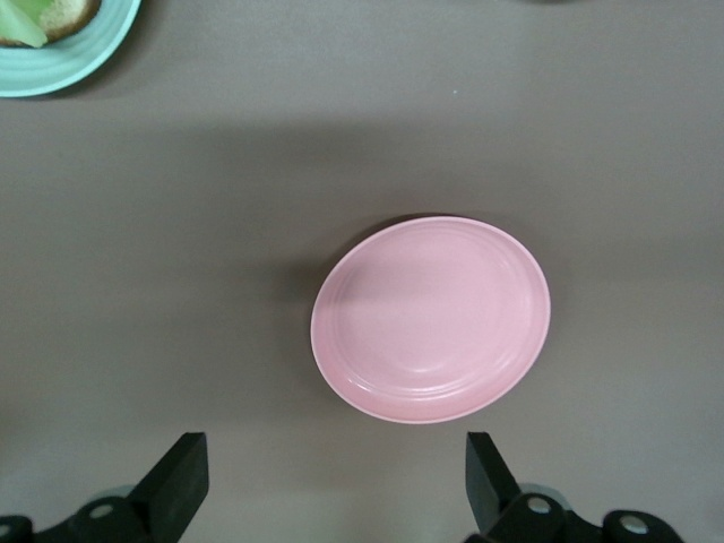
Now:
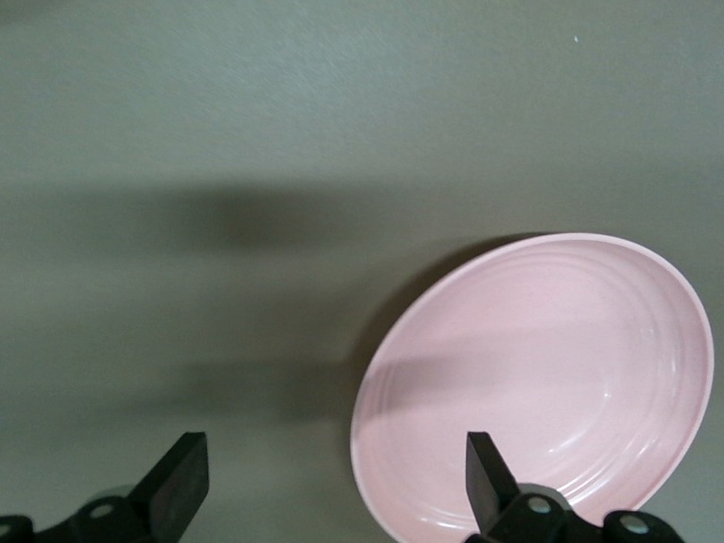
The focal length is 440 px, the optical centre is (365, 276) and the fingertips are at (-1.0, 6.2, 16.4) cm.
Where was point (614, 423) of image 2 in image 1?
[490, 342]
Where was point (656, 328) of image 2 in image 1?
[517, 280]
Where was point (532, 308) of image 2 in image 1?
[433, 258]
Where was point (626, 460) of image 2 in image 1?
[495, 369]
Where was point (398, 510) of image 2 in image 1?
[335, 371]
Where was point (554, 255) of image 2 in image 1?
[443, 228]
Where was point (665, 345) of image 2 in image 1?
[523, 289]
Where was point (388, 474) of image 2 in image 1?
[329, 348]
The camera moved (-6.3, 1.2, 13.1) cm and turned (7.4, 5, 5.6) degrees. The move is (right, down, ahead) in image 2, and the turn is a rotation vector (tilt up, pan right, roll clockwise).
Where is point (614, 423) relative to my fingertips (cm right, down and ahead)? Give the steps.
In image 1: (490, 342)
Lens distortion: small
Without the rotation = (490, 342) rotated by (-7.4, -5, -5.6) degrees = (461, 389)
Disparity in x = 461 - 614 = -153 px
Pixels from centre = 461 - 365 = 96 px
Depth = (focal length · move right - pixels from centre · move ahead) / disparity = (440 · (-6.3) - 96 · 13.1) / (-153) = (-2772 - 1257.6) / (-153) = -4029.6 / (-153) = 26.3 cm
Right of the camera ≈ 15.1 cm
Down from the camera ≈ 8.9 cm
Offset = (right, down, depth) - fingertips = (15.1, 8.9, 26.3) - (-1.0, 6.2, 16.4) = (16.1, 2.7, 9.9) cm
Between the fingers? no
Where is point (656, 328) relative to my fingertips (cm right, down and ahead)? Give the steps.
In image 1: (517, 280)
Lens distortion: small
Without the rotation = (517, 280) rotated by (-7.4, -5, -5.6) degrees = (479, 324)
Disparity in x = 479 - 656 = -177 px
Pixels from centre = 479 - 365 = 114 px
Depth = (focal length · move right - pixels from centre · move ahead) / disparity = (440 · (-6.3) - 114 · 13.1) / (-177) = (-2772 - 1493.4) / (-177) = -4265.4 / (-177) = 24.1 cm
Right of the camera ≈ 16.1 cm
Down from the camera ≈ 2.9 cm
Offset = (right, down, depth) - fingertips = (16.1, 2.9, 24.1) - (-1.0, 6.2, 16.4) = (17.1, -3.3, 7.7) cm
Between the fingers? no
